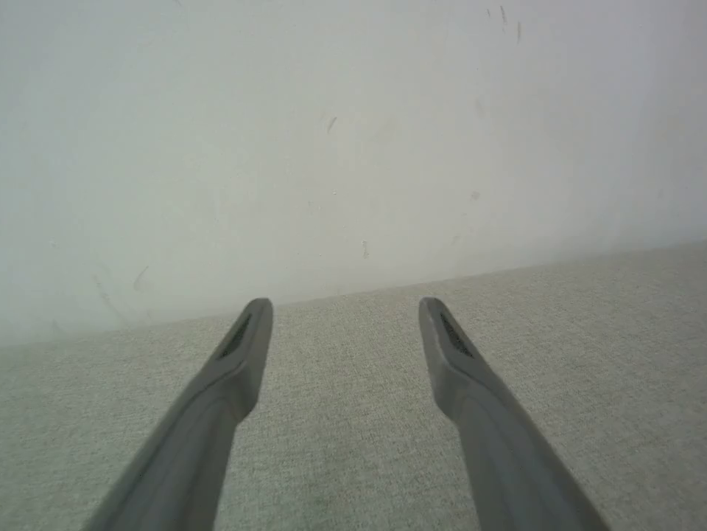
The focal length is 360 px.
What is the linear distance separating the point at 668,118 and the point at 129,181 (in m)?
0.568

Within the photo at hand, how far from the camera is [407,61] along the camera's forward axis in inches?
12.15

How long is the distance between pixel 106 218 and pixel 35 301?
10.1 cm

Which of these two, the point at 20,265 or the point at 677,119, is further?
the point at 677,119

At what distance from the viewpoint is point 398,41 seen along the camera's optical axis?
300 mm

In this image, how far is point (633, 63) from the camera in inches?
14.14

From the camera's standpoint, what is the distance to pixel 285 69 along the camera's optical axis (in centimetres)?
28.8

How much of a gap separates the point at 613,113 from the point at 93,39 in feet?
1.598

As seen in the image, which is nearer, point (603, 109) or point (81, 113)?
point (81, 113)

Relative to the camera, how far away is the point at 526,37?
0.324 meters

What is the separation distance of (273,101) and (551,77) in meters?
0.273

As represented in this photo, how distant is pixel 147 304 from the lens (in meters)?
0.344

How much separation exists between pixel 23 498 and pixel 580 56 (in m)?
0.532

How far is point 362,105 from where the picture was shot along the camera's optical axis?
315mm

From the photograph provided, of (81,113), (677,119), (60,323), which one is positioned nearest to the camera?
(81,113)

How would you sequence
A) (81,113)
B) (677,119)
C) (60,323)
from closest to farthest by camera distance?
(81,113), (60,323), (677,119)

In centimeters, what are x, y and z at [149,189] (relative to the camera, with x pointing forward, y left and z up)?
(30.0, 17.1, 6.4)

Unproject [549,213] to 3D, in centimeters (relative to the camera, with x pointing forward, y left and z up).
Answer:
(41.7, -23.0, 6.1)

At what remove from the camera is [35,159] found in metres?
0.269

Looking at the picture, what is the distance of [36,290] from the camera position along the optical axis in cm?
31.0

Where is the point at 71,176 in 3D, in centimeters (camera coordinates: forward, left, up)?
(28.1, 22.3, 7.0)

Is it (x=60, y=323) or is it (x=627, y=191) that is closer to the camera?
(x=60, y=323)

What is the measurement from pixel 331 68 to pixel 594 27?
0.269 meters
